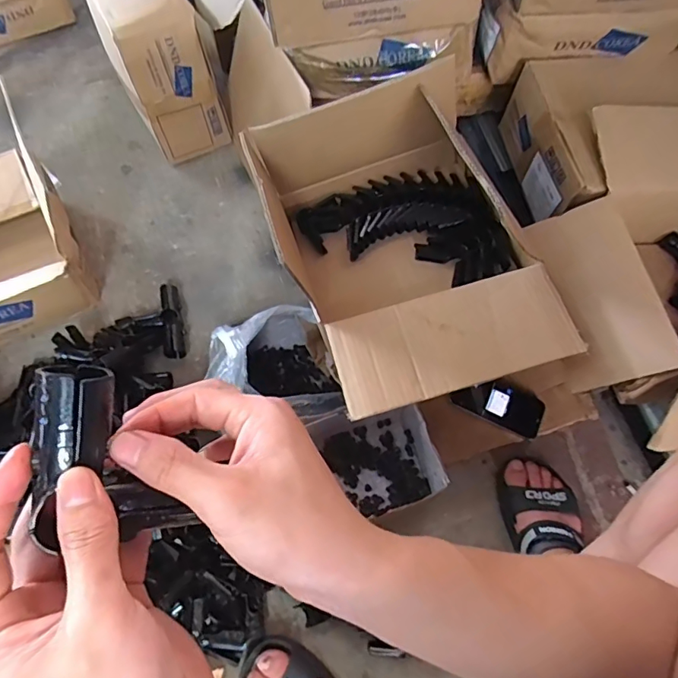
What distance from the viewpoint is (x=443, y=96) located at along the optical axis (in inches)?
28.47

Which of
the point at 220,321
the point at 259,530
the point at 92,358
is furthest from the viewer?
the point at 220,321

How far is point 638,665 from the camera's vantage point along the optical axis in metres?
0.27

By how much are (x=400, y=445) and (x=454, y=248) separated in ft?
1.04

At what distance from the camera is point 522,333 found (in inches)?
24.90

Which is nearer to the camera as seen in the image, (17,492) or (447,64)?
(17,492)

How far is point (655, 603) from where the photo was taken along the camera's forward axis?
0.952 feet

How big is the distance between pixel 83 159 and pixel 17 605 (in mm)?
1053

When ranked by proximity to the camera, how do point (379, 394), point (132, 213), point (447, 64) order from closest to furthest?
1. point (379, 394)
2. point (447, 64)
3. point (132, 213)

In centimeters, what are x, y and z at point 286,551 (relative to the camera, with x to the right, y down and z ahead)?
(-2.3, 9.4, 21.7)

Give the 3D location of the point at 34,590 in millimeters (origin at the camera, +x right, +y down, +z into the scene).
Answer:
(-140, 116, 227)

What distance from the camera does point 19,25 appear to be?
1188 millimetres

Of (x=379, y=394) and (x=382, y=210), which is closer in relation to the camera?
(x=379, y=394)

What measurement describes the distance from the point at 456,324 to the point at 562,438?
0.993ft

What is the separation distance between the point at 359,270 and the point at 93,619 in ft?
2.12

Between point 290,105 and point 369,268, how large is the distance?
0.31 meters

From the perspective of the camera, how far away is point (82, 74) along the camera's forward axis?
1.16m

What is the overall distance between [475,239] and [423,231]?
9.7 cm

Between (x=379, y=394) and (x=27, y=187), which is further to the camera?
(x=27, y=187)

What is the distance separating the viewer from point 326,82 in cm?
86.1

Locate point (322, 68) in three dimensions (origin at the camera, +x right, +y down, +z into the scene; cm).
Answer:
(-2.8, -45.9, 83.3)

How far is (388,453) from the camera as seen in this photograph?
0.77m

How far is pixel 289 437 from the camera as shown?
0.24 meters
